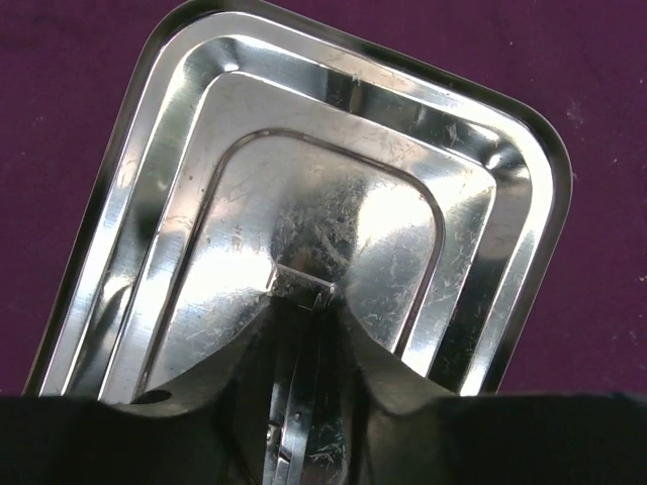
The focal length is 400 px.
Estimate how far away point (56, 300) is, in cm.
15.2
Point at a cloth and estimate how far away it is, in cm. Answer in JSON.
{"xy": [569, 58], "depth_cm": 14.8}
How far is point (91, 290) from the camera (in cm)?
15.1
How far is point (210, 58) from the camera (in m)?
0.146
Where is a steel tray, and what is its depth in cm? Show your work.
Position in the image: (288, 157)
Endpoints: (97, 181), (522, 323)
Apparent span = sqrt((522 - 97)^2 + (323 - 181)^2) = 448 px
Physical span ≈ 17.3 cm
Distance from the camera = focal length * physical span / apparent span = 400 * 17.3 / 448 = 15.4 cm
